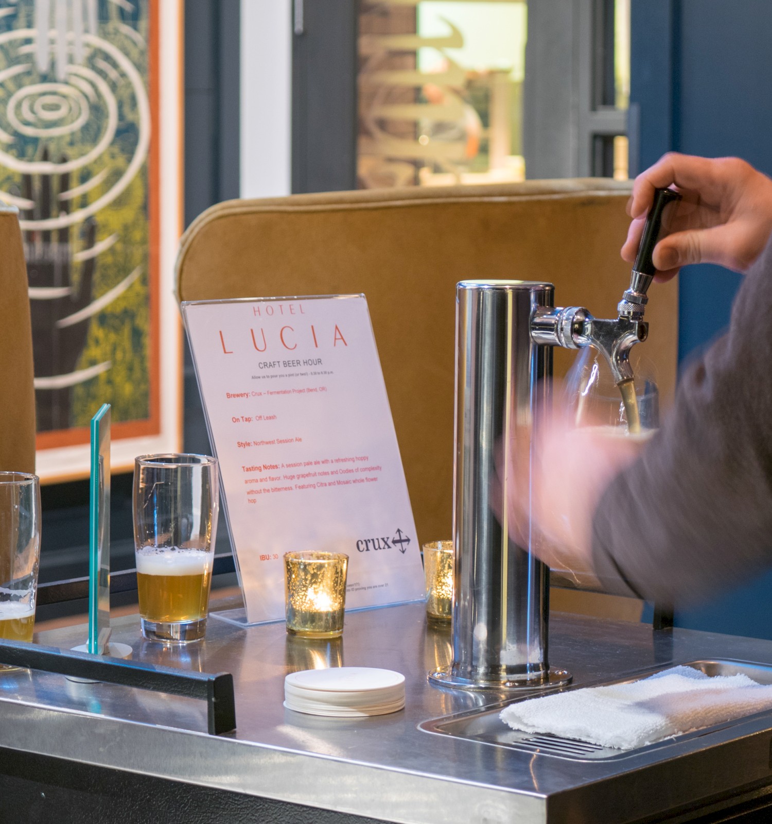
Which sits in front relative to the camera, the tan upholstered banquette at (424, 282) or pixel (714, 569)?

pixel (714, 569)

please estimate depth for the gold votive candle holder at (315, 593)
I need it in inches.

63.4

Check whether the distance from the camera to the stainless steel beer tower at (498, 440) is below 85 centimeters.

No.

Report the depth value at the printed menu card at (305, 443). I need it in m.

1.726

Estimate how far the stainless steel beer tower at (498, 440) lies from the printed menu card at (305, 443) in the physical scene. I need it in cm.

30.8

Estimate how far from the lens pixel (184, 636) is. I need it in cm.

159.9

